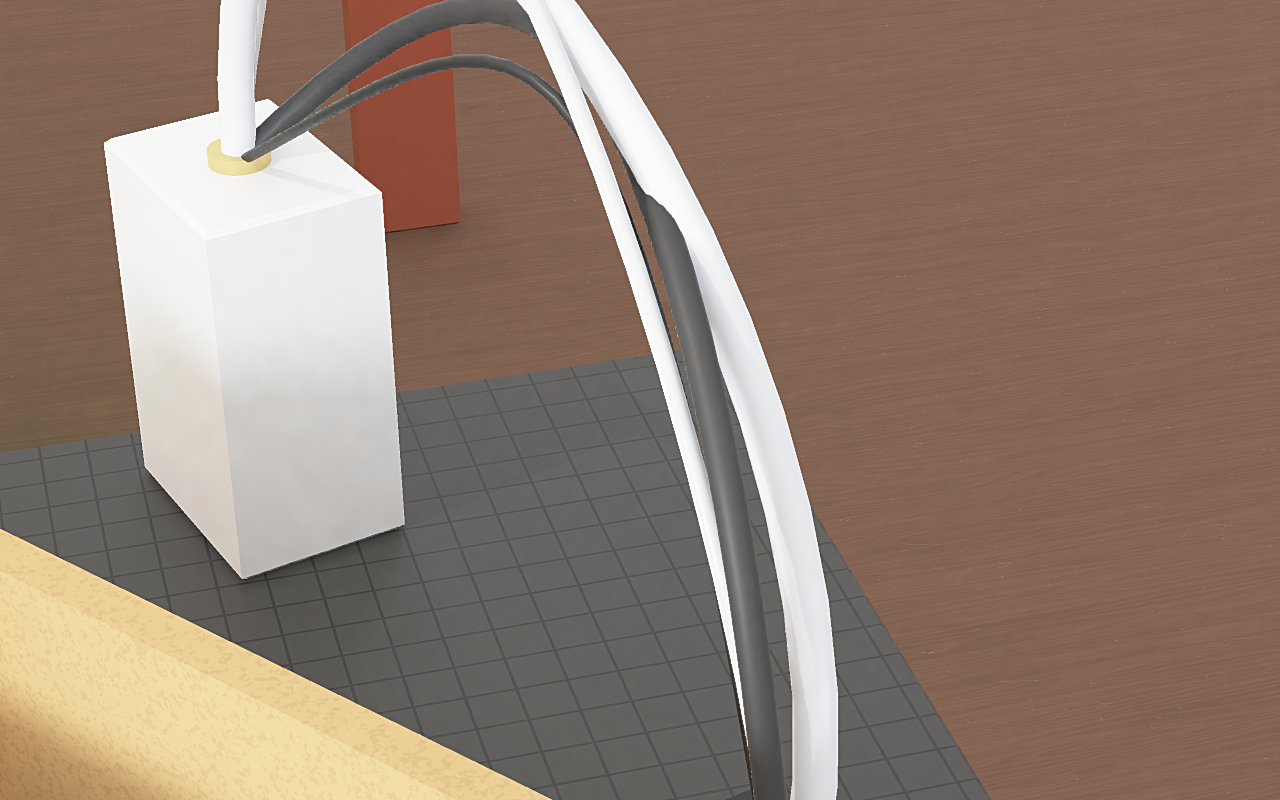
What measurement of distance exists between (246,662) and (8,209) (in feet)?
7.812

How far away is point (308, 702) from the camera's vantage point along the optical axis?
648 millimetres

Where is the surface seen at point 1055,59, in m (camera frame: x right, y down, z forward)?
(0.499, -0.409, 3.259)

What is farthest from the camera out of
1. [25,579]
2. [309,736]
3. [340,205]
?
[340,205]

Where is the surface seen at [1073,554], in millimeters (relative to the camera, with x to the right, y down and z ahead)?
(376, 134, 2354)

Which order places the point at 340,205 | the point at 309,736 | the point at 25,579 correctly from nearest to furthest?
the point at 309,736, the point at 25,579, the point at 340,205

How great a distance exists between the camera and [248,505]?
0.889 metres

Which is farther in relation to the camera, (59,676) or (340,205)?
(340,205)

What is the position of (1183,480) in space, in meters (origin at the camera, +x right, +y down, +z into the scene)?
(0.492, 0.073, 2.454)

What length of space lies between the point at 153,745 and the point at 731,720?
21.2cm

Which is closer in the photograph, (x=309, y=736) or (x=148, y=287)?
(x=309, y=736)

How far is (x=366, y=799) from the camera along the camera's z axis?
63.8cm

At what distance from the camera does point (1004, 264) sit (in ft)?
9.230

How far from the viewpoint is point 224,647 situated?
66.8cm

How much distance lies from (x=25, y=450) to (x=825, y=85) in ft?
7.557

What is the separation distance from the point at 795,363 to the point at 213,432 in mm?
1785

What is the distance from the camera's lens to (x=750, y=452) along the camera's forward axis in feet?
2.188

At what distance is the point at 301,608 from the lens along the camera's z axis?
889 millimetres

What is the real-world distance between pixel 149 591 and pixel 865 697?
0.790 ft

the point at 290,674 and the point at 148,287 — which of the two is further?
the point at 148,287

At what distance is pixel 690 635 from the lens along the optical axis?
2.865ft

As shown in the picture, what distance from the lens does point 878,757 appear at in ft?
2.685

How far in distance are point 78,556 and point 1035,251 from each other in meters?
2.023
